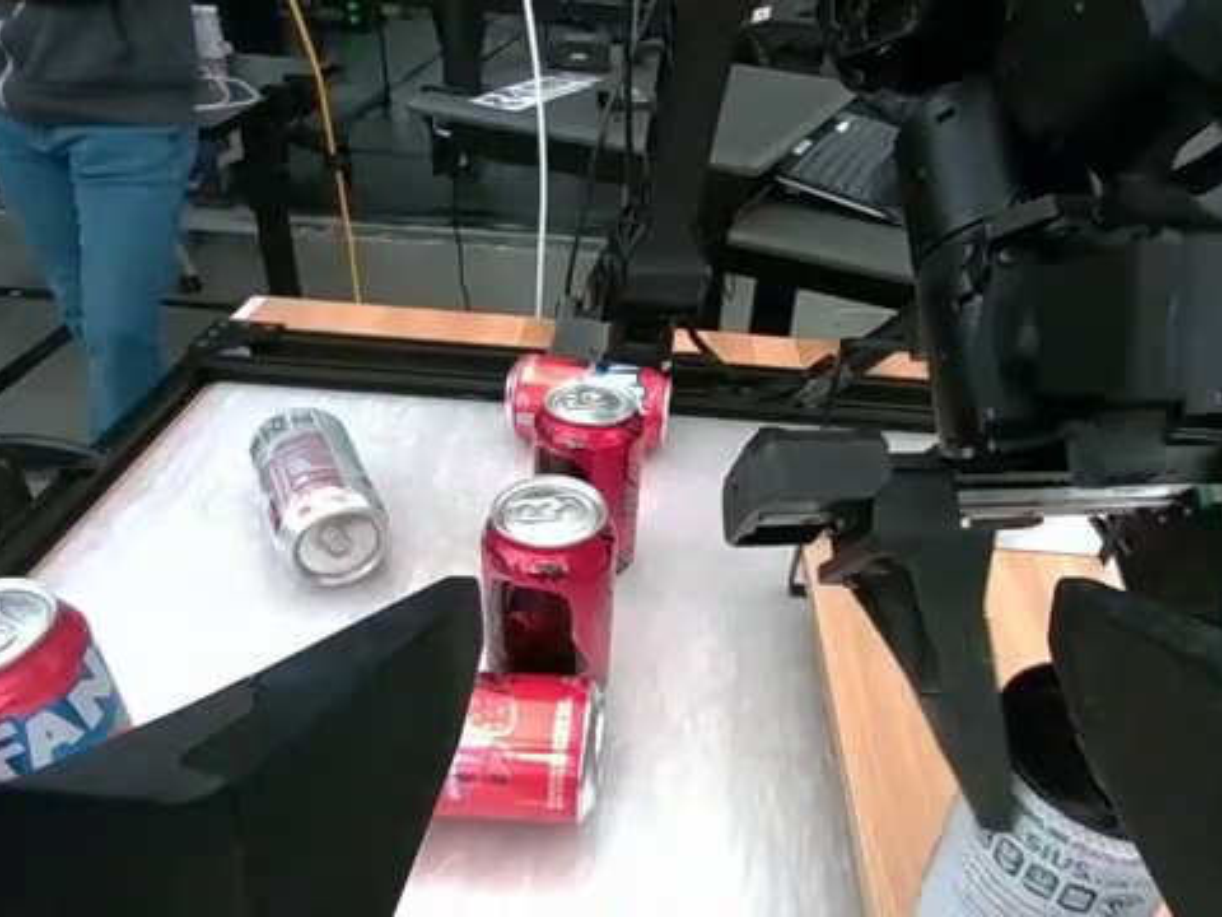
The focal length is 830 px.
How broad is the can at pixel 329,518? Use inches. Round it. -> approx. 2 inches
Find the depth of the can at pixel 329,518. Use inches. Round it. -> approx. 19 inches
